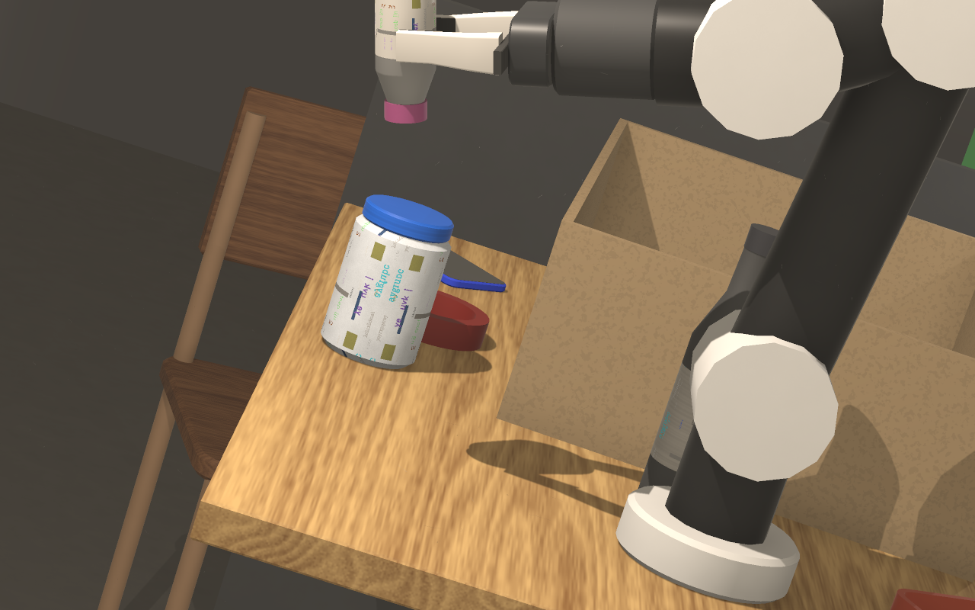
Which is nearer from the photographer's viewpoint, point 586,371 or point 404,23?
point 404,23

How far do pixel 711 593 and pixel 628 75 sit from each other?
14.51 inches

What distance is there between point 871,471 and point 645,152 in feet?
2.14

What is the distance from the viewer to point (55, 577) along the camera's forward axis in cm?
394.7

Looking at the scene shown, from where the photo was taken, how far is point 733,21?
1720mm

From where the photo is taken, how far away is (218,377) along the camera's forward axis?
140.91 inches

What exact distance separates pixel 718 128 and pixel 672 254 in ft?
0.68

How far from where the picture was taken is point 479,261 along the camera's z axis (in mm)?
2610

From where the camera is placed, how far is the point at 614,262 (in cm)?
205.8

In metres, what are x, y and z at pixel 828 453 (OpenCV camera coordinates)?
(0.269, 0.117, 2.067)

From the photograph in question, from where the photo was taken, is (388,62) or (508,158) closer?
(388,62)

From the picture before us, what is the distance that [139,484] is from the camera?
143.32 inches

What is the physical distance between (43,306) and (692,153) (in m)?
2.85

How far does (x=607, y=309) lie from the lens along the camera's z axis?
2066mm

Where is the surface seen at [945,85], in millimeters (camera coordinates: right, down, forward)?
(307, -147, 1755)

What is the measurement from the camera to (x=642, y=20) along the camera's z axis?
1760 millimetres

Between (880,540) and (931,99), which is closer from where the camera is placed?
(931,99)
